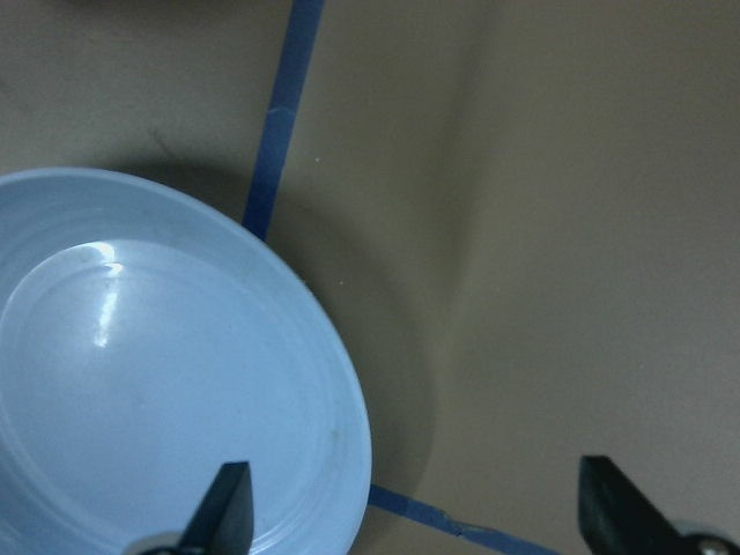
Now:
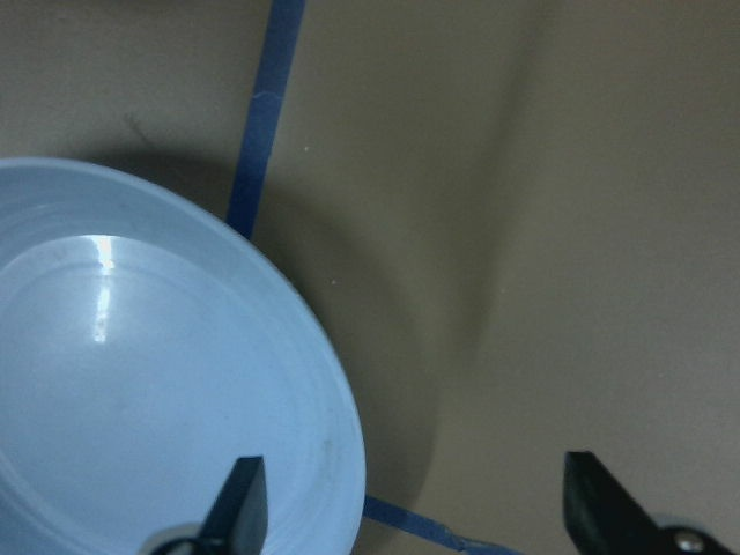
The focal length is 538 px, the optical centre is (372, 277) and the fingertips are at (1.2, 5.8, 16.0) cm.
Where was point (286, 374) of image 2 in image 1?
[296, 368]
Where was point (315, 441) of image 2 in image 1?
[322, 432]
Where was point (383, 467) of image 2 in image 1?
[386, 456]
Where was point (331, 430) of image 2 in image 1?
[338, 421]
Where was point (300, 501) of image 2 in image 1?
[307, 489]
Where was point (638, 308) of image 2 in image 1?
[620, 304]
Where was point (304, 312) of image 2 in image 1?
[316, 310]
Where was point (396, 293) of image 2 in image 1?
[399, 291]
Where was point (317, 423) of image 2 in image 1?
[325, 415]
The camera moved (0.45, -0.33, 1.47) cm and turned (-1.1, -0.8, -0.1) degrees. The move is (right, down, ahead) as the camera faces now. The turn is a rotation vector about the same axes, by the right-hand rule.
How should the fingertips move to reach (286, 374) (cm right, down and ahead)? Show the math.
Match in image 1: (296, 368)
Lens distortion: small
Without the rotation = (296, 368) rotated by (1.1, 0.8, 0.1) degrees = (304, 357)
Shift in x = 304 - 286 = 18 px
Pixels from centre = 304 - 372 = -68 px
Depth = (focal length * move right - pixels from centre * move ahead) / shift = (538 * 0.45 - (-68) * 1.47) / 18 = (242.1 - (-99.96)) / 18 = 342.06 / 18 = 19.0 cm
Right of the camera = (x - centre x) * depth / focal length = (286 - 372) * 19.0 / 538 = -3.0 cm
Down from the camera = (y - centre y) * depth / focal length = (374 - 277) * 19.0 / 538 = 3.4 cm
From the fingertips = (right, down, depth) - fingertips = (-3.0, 3.4, 19.0) - (1.2, 5.8, 16.0) = (-4.2, -2.4, 3.0) cm
Would closing now pinch that exact spot? no
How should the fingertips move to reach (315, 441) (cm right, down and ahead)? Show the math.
Match in image 1: (322, 432)
Lens distortion: small
Without the rotation = (322, 432) rotated by (1.1, 0.8, 0.1) degrees = (330, 421)
Shift in y = 421 - 441 = -20 px
Pixels from centre = 421 - 277 = 144 px
Depth = (focal length * move down - pixels from centre * move ahead) / shift = (538 * (-0.33) - 144 * 1.47) / (-20) = (-177.54 - 211.68) / (-20) = -389.22 / (-20) = 19.5 cm
Right of the camera = (x - centre x) * depth / focal length = (315 - 372) * 19.5 / 538 = -2.1 cm
Down from the camera = (y - centre y) * depth / focal length = (441 - 277) * 19.5 / 538 = 5.9 cm
From the fingertips = (right, down, depth) - fingertips = (-2.1, 5.9, 19.5) - (1.2, 5.8, 16.0) = (-3.3, 0.1, 3.5) cm
Would closing now pinch that exact spot? no
